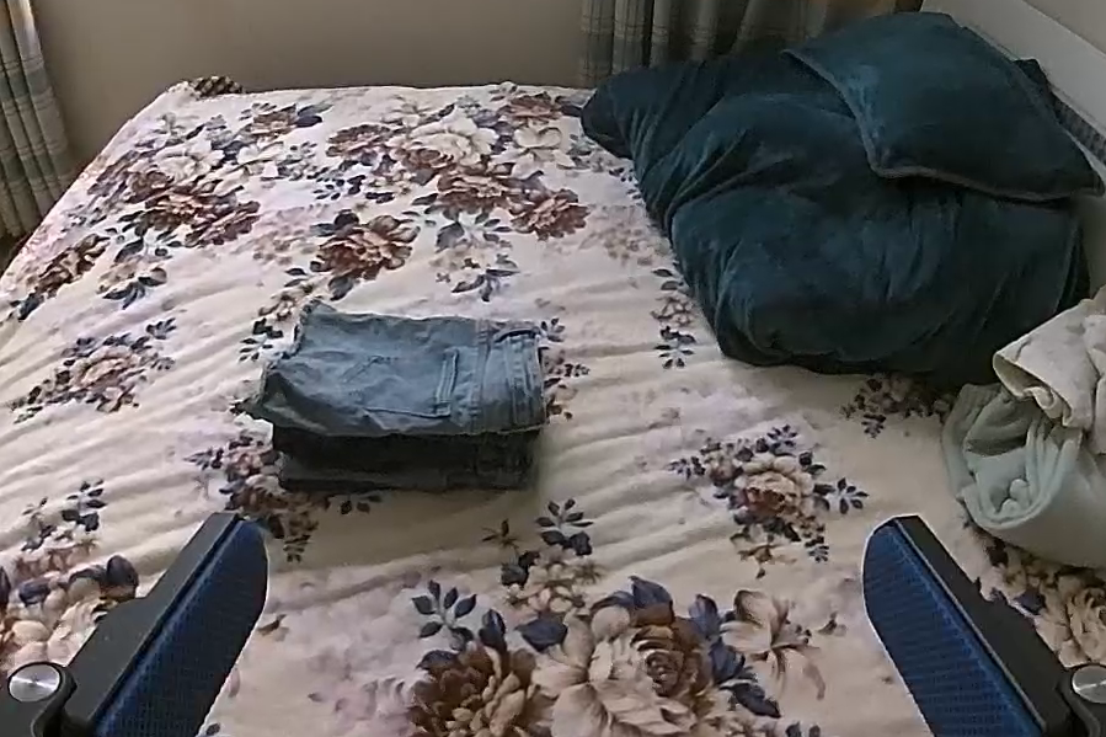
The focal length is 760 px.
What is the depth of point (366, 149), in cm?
149.3
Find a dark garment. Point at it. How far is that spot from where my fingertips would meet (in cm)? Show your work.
Where the fingertips would meet: pixel (567, 516), depth ≈ 12.9 cm
Dark garment: pixel (373, 402), depth ≈ 82.3 cm
Forward = object depth - fingertip depth = 82.3 - 12.9 = 69.4 cm
Right of the fingertips ≈ -21.0 cm
Down from the fingertips ≈ 7.0 cm
Distance = sqrt(forward^2 + right^2 + down^2) = sqrt(69.4^2 + (-21.0)^2 + 7.0^2) = 72.8 cm
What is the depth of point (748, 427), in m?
0.986
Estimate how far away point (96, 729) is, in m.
0.071
